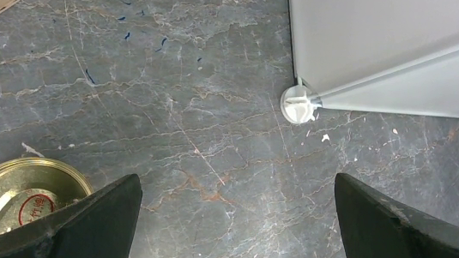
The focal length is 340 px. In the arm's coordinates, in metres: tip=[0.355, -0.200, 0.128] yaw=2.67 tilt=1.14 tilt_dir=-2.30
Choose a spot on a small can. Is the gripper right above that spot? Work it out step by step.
Small can: pixel (25, 189)
Where the gripper would land: (160, 190)
Offset right in the image ≈ -0.085 m
Offset up in the image ≈ -0.002 m
Image right, in the arm's axes = (cos(yaw), sin(yaw)) = (cos(2.67), sin(2.67)) = (-0.891, 0.454)
Image up, in the arm's axes = (-sin(yaw), cos(yaw)) = (-0.454, -0.891)
Move = offset right × image right + offset up × image up = -0.085 × (-0.891, 0.454) + (-0.002) × (-0.454, -0.891) = (0.077, -0.037) m
Goal = tip + move = (0.355, -0.200) + (0.077, -0.037) = (0.432, -0.237) m
Length of the move = √(0.077² + (-0.037)²) = 0.085 m
Lined up (within 0.02 m)? 0.085 ≥ 0.02, so no
